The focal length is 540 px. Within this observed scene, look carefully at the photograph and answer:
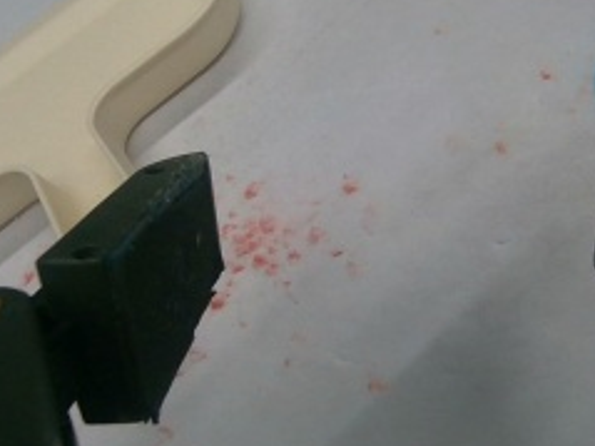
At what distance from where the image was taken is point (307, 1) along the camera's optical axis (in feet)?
0.689

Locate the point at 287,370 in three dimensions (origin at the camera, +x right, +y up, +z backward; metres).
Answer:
(-0.002, -0.038, -0.144)

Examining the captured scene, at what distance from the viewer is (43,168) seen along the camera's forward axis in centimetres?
21.5

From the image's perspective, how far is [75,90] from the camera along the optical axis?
23.1 centimetres

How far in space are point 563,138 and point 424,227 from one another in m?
0.048

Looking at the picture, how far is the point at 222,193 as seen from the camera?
0.179 m

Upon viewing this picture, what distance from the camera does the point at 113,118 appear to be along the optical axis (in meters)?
0.197

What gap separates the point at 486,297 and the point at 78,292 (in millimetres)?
95

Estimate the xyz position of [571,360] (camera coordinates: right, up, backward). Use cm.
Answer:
(6.4, -3.2, -11.8)

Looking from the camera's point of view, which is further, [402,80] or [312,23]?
[312,23]

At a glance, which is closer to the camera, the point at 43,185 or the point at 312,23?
the point at 43,185

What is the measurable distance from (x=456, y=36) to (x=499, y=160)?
5.3 cm

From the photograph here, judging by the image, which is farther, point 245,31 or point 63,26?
point 63,26

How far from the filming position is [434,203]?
0.150 metres

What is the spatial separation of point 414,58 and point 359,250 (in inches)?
2.80

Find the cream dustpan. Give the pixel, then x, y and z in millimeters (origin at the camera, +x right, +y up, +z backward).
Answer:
[41,85], at (-104, 57, -241)

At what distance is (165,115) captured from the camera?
8.13 inches

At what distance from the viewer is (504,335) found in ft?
0.414
